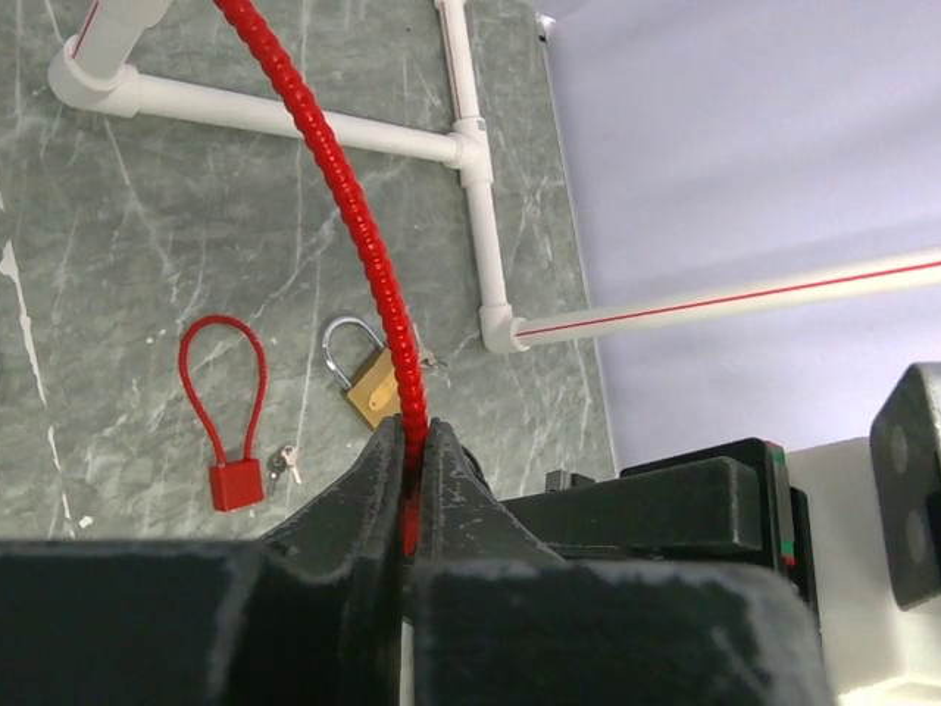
For the next grasp on the brass padlock at (x=369, y=384), shift left or shift right? Use a full sentence. Answer: To reach the brass padlock at (x=369, y=384), the hand has to go left.
What's the approach-axis offset to the brass padlock at (x=369, y=384) from the fingertips? A rough figure will do. Use a full sentence. Answer: In the pointing direction, the distance still to close between the jaws and the brass padlock at (x=369, y=384) is 0.24 meters.
